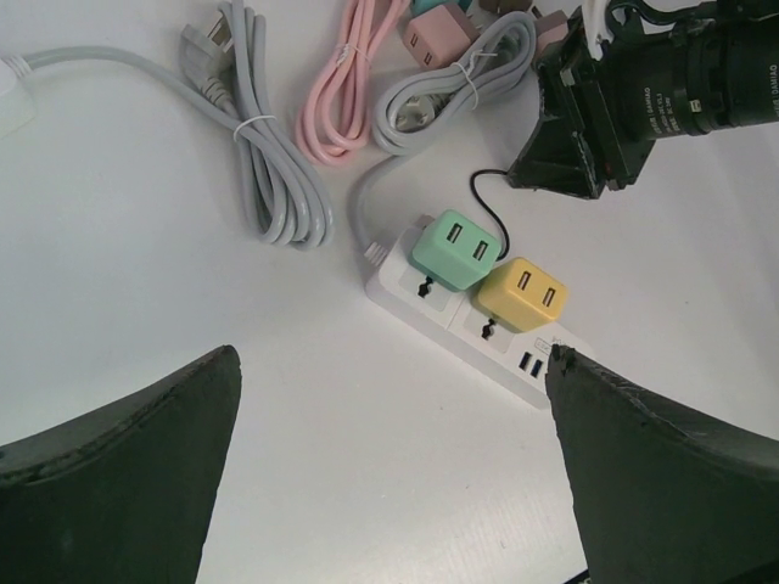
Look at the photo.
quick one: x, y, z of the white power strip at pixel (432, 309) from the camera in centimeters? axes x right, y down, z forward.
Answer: (2.1, 1.0, 32.9)
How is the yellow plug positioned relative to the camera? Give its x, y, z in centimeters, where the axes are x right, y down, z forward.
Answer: (7.1, 0.1, 29.8)
